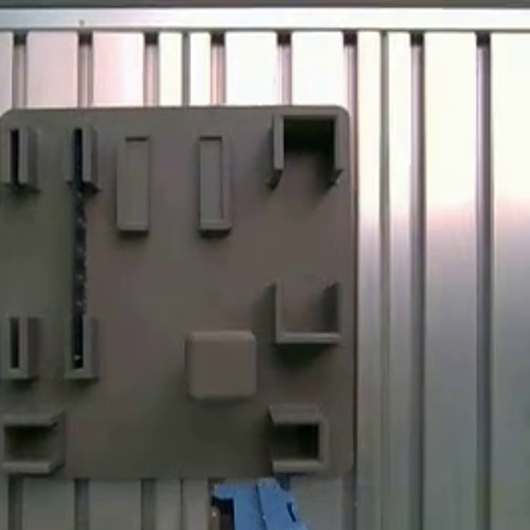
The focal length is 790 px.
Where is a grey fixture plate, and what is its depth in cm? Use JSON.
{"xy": [213, 336], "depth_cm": 32.2}
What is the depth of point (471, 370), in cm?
46.4
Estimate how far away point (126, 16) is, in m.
0.468
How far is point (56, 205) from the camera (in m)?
0.458
